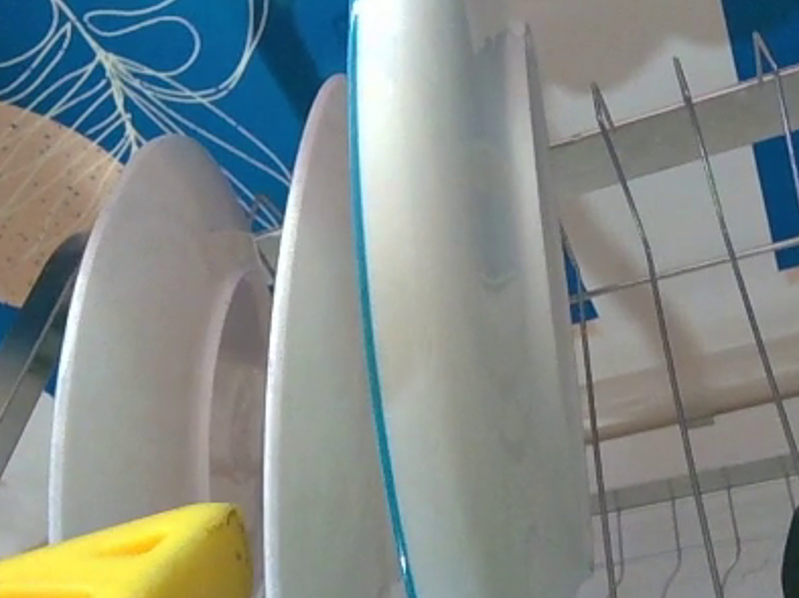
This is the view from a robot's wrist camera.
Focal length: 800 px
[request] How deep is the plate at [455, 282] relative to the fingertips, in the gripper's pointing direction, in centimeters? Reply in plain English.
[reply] The approach depth from the fingertips to the plate at [455, 282] is about 2.8 centimeters.
